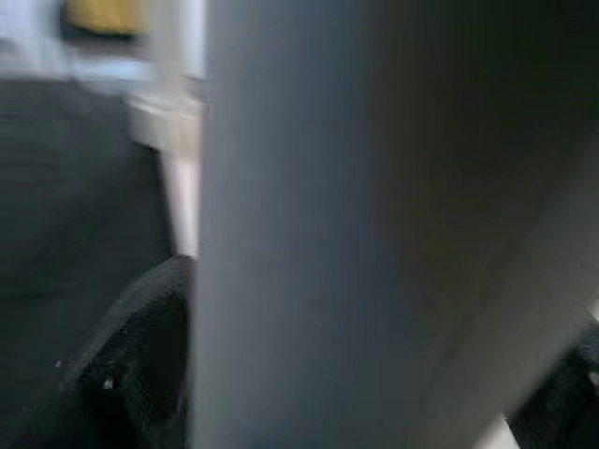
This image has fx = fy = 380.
Depth reading at point (335, 27)? Answer in mm. Answer in JSON.
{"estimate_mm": 39}
Depth reading at point (173, 311)? Answer in mm. Answer in JSON.
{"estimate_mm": 71}
Depth reading at point (313, 221)? Answer in mm. Answer in JSON.
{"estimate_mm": 48}
Depth reading at point (565, 378)? Answer in mm. Answer in JSON.
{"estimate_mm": 63}
Depth reading at point (119, 317)? Answer in mm. Answer in JSON.
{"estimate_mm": 66}
Depth reading at point (580, 72)? Answer in mm. Answer in JSON.
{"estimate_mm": 37}
